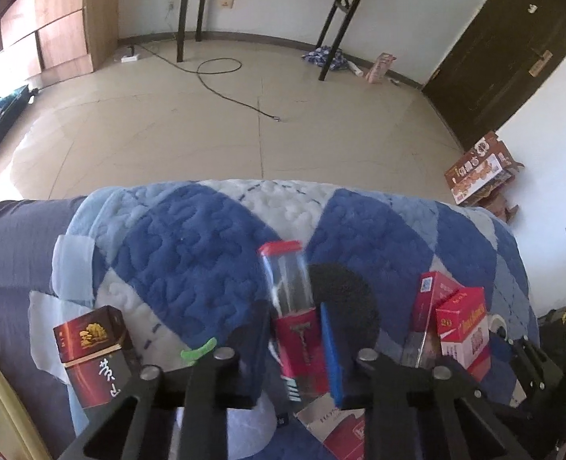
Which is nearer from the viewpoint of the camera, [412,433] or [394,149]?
[412,433]

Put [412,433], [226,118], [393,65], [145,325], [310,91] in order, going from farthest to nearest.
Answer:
1. [393,65]
2. [310,91]
3. [226,118]
4. [145,325]
5. [412,433]

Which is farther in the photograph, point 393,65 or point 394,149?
point 393,65

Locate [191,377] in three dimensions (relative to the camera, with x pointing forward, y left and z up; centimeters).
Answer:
(6.3, 3.0, -4.6)

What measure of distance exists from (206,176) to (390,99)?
131.7cm

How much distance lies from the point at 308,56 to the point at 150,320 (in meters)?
1.634

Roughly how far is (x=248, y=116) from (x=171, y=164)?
0.370m

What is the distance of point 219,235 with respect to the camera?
0.163 metres

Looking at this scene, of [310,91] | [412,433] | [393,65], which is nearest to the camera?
[412,433]

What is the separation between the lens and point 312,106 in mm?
1040

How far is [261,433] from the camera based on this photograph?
10.4 cm

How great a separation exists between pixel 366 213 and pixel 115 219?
0.202m

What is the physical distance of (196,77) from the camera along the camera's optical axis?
3.147 feet

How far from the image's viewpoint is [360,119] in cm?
109.9

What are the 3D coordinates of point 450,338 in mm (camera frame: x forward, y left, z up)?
(138, -124, -79)

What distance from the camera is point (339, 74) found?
129.5cm

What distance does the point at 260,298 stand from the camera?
0.157 meters

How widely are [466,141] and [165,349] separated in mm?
1957

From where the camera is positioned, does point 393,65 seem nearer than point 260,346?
No

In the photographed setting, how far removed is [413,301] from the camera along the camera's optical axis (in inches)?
7.13

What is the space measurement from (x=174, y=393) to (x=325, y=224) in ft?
0.506

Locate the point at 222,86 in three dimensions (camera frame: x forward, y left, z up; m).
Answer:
(0.960, 0.281, 0.657)

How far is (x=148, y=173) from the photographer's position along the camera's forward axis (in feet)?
2.230
